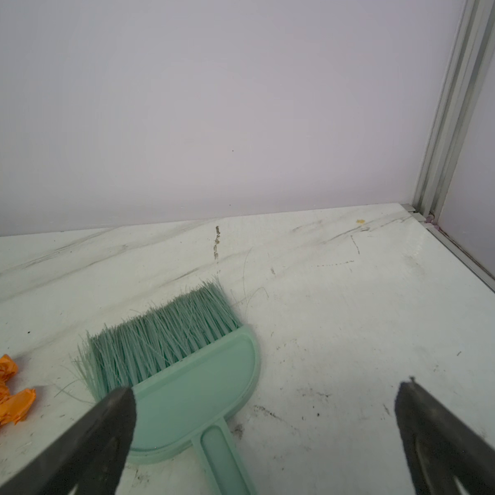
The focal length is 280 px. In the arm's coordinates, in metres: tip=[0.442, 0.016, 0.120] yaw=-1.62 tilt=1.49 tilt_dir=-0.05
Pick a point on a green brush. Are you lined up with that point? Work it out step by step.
Green brush: at (187, 368)
Going straight down, the gripper lands: below the image
Offset right in the image ≈ -0.059 m
Offset up in the image ≈ 0.081 m
Image right, in the arm's axes = (cos(yaw), sin(yaw)) = (cos(-1.62), sin(-1.62)) = (-0.049, -0.999)
Image up, in the arm's axes = (-sin(yaw), cos(yaw)) = (0.999, -0.049)
Move = offset right · image right + offset up · image up = -0.059 · (-0.049, -0.999) + 0.081 · (0.999, -0.049) = (0.084, 0.055) m
Target = tip + move = (0.442, 0.016) + (0.084, 0.055) = (0.526, 0.071) m
Length of the move = √(0.084² + 0.055²) = 0.100 m
Lined up (within 0.02 m)? 0.100 ≥ 0.02, so no
